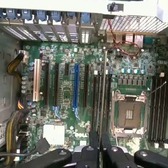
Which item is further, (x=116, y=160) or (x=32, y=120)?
(x=32, y=120)

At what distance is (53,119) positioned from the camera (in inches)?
13.81

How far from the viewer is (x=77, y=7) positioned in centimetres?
19.6

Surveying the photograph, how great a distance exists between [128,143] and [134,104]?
8.5 centimetres

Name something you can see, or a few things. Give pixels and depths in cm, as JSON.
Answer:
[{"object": "silver processor socket", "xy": [130, 112], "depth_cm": 35.2}]

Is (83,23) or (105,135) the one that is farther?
(83,23)

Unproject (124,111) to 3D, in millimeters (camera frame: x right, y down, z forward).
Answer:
(84, 58, 352)

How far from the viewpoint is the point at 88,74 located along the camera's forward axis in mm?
346

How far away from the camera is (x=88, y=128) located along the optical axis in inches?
13.84

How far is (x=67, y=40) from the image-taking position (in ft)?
1.085

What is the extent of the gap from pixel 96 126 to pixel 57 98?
3.95 inches

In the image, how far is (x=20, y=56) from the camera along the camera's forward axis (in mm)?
291

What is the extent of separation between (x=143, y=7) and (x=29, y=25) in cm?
16.1

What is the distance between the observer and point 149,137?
351 mm

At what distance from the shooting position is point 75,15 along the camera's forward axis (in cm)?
23.4

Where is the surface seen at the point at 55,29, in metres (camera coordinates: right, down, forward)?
(-0.045, -0.086, 0.264)

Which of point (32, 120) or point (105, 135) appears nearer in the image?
point (105, 135)

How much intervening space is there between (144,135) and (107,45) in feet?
0.677
